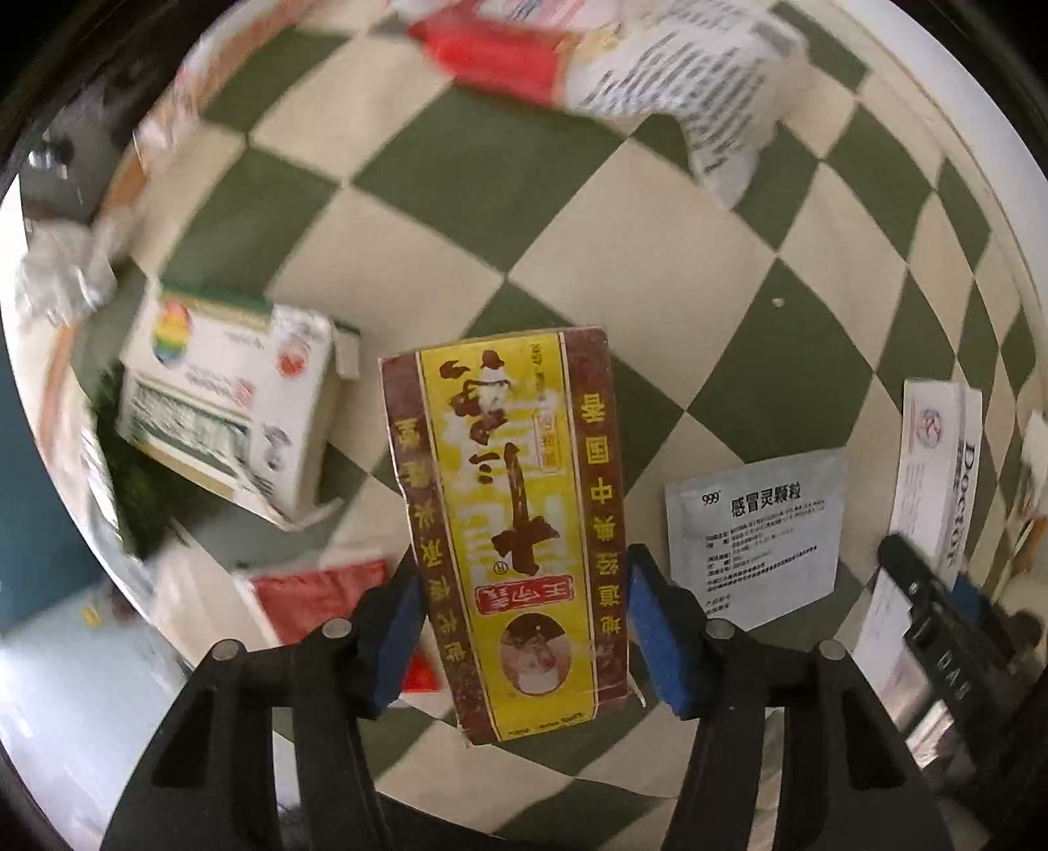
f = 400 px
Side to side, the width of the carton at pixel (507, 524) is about 6.2 cm.
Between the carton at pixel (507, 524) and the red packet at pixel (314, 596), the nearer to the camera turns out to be the carton.
